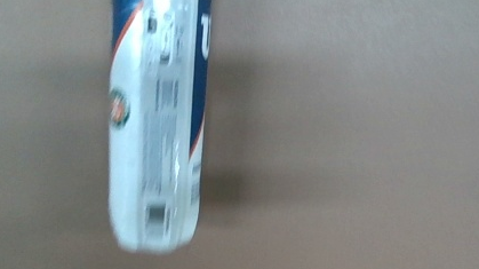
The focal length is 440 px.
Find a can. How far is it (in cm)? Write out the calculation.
Location: (161, 13)
Edges: (111, 111), (204, 115)
Apparent size = sqrt((204 - 111)**2 + (115 - 111)**2) = 93 px
Real size ~ 6.9 cm
Depth = focal length * real size / apparent size = 440 * 6.9 / 93 = 32.6 cm
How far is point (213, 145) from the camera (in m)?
0.40
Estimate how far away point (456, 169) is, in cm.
40.4
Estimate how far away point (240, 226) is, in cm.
42.2
